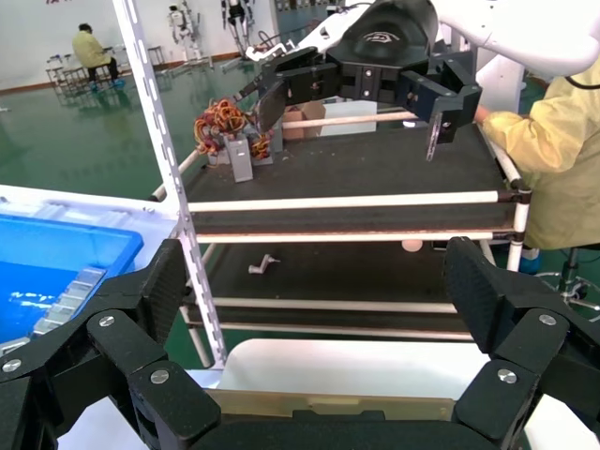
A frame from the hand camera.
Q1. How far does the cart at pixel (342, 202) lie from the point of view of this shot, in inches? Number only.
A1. 44.1

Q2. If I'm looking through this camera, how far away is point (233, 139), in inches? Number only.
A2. 57.6

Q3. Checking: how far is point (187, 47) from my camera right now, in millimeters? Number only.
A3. 5559

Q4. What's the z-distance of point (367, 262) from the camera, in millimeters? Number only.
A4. 1586

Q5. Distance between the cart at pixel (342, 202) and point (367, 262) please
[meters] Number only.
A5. 0.530

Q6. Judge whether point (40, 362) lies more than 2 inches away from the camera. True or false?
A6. True

